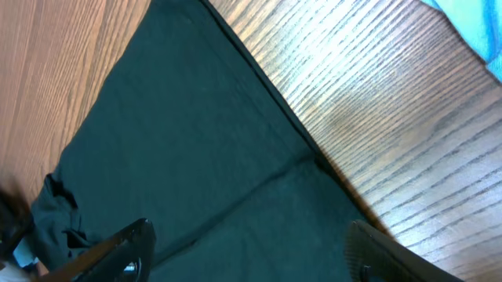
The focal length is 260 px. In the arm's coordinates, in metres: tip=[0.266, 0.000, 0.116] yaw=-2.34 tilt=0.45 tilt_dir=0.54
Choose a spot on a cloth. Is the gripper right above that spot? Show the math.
Cloth: at (473, 15)
Going straight down, the gripper lands at: (316, 139)
Error right in the picture: about 0.079 m
Error up in the picture: about 0.085 m
Picture right, in the arm's axes = (cos(yaw), sin(yaw)) = (cos(-2.34), sin(-2.34)) = (-0.696, -0.718)
Picture up, in the arm's axes = (-sin(yaw), cos(yaw)) = (0.718, -0.696)
Move = error right * picture right + error up * picture up = 0.079 * (-0.696, -0.718) + 0.085 * (0.718, -0.696) = (0.006, -0.116) m
Goal = tip + move = (0.266, 0.000) + (0.006, -0.116) = (0.272, -0.116) m
Distance to move = sqrt(0.006^2 + (-0.116)^2) = 0.116 m
Lined up (within 0.02 m)? 0.116 >= 0.02, so no
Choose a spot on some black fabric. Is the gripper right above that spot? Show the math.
Black fabric: at (190, 155)
Going straight down, the gripper lands at: (316, 139)
Error right in the picture: about -0.128 m
Error up in the picture: about -0.036 m
Picture right, in the arm's axes = (cos(yaw), sin(yaw)) = (cos(-2.34), sin(-2.34)) = (-0.696, -0.718)
Picture up, in the arm's axes = (-sin(yaw), cos(yaw)) = (0.718, -0.696)
Move = error right * picture right + error up * picture up = -0.128 * (-0.696, -0.718) + (-0.036) * (0.718, -0.696) = (0.063, 0.117) m
Goal = tip + move = (0.266, 0.000) + (0.063, 0.117) = (0.329, 0.117) m
Distance to move = sqrt(0.063^2 + 0.117^2) = 0.133 m
Lined up (within 0.02 m)? 0.133 >= 0.02, so no
